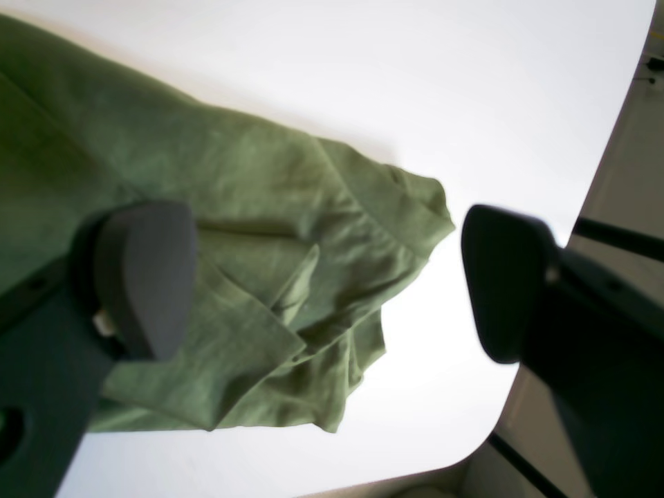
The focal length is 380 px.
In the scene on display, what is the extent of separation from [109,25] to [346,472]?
0.316 m

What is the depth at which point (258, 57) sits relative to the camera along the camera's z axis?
175 mm

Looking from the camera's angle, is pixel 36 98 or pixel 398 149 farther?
pixel 398 149

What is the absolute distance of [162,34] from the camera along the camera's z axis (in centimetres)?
15.6

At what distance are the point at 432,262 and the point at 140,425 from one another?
0.196m

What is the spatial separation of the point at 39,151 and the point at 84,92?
0.027 metres

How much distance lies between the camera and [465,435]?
347mm

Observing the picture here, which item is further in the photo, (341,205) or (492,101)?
(492,101)

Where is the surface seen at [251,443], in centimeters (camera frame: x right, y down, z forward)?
(-5.2, 12.6, 24.5)

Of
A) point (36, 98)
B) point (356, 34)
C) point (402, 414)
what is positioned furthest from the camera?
point (402, 414)

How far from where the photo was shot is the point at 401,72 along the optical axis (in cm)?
20.8

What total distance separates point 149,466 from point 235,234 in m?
0.156

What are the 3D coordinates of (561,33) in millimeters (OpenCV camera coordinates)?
(149, -140, 247)

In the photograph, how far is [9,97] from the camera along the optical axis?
126mm

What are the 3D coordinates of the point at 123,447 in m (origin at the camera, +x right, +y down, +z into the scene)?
(-0.116, 0.111, 0.208)

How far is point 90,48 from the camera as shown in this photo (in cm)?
14.7

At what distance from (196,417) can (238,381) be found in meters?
0.024

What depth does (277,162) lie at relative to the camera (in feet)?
0.531

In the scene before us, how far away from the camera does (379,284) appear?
0.188m

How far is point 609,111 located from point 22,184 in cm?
36.9

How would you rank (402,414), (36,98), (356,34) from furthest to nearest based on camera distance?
(402,414) > (356,34) > (36,98)

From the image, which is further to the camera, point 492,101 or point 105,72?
point 492,101

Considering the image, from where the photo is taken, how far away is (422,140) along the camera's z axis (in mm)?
228
